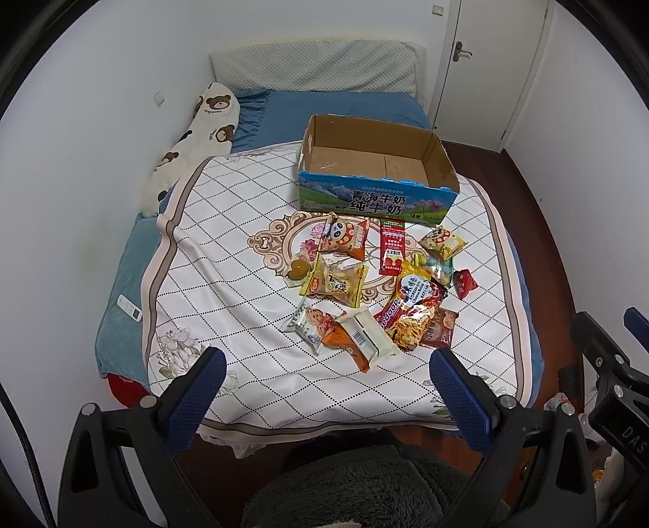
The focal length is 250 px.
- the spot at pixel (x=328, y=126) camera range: 55.7 cm.
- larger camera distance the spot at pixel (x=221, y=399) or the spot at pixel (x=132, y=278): The spot at pixel (x=132, y=278).
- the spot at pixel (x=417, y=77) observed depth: 132.6 cm.
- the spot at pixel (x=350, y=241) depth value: 50.3 cm.
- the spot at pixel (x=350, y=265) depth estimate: 49.4 cm.
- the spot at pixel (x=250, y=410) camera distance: 38.3 cm.
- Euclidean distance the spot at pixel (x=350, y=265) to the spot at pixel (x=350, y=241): 5.1 cm.
